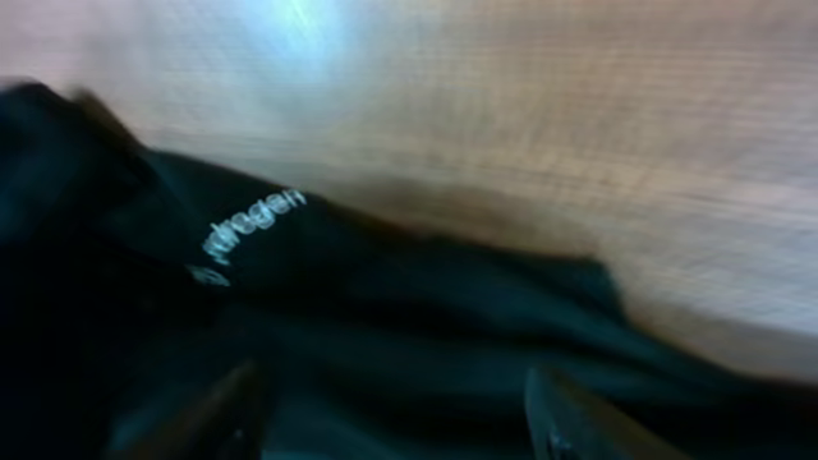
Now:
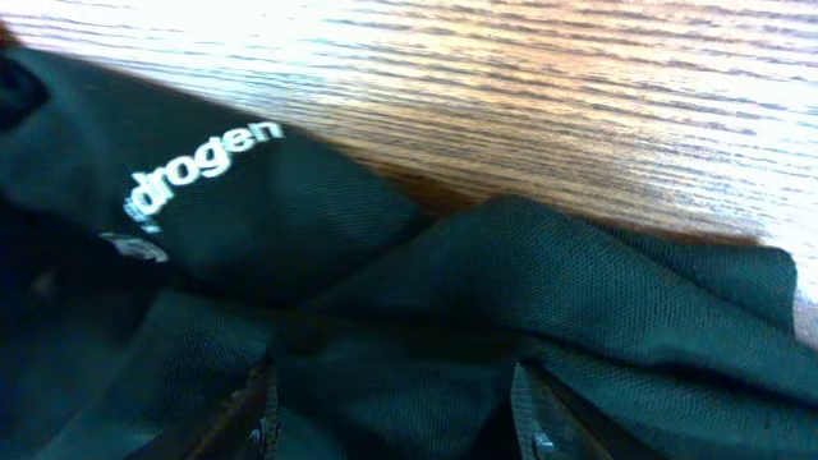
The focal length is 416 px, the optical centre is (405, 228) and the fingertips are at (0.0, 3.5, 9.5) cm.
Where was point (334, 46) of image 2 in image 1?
[335, 144]
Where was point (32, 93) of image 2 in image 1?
[146, 176]
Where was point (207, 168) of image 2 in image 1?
[261, 223]
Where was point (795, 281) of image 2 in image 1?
[617, 277]
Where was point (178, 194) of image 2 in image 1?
[242, 240]
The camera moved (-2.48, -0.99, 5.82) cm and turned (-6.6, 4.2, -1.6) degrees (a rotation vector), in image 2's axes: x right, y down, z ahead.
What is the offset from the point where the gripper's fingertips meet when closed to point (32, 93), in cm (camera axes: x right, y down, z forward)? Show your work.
In image 1: (146, 176)
Lens distortion: small
With the camera's turn undone = (146, 176) rotated by (6.6, -4.2, 1.6) degrees = (97, 114)
Shift in x = 97 - 32 = 65 px
Pixels from centre = 97 - 405 = -308 px
Depth = (focal length * move right - pixels from centre * move ahead) / shift = (416 * (-2.48) - (-308) * 5.82) / 65 = (-1031.68 - (-1792.56)) / 65 = 760.88 / 65 = 11.7 cm
Right of the camera = (x - centre x) * depth / focal length = (32 - 405) * 11.7 / 416 = -10.5 cm
Down from the camera = (y - centre y) * depth / focal length = (93 - 228) * 11.7 / 416 = -3.8 cm
From the fingertips = (right, down, depth) - fingertips = (-10.5, -3.8, 11.7) - (0.0, 3.5, 9.5) = (-10.5, -7.3, 2.2) cm
Would the fingertips close on that exact spot? no
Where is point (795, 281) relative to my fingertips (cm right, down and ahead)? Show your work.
In image 1: (617, 277)
Lens distortion: small
With the camera's turn undone = (617, 277) rotated by (6.6, -4.2, 1.6) degrees = (578, 233)
Shift in x = 578 - 795 = -217 px
Pixels from centre = 578 - 405 = 173 px
Depth = (focal length * move right - pixels from centre * move ahead) / shift = (416 * (-2.48) - 173 * 5.82) / (-217) = (-1031.68 - 1006.86) / (-217) = -2038.54 / (-217) = 9.4 cm
Right of the camera = (x - centre x) * depth / focal length = (795 - 405) * 9.4 / 416 = 8.8 cm
Down from the camera = (y - centre y) * depth / focal length = (281 - 228) * 9.4 / 416 = 1.2 cm
From the fingertips = (right, down, depth) - fingertips = (8.8, 1.2, 9.4) - (0.0, 3.5, 9.5) = (8.8, -2.3, -0.1) cm
Would the fingertips close on that exact spot? no
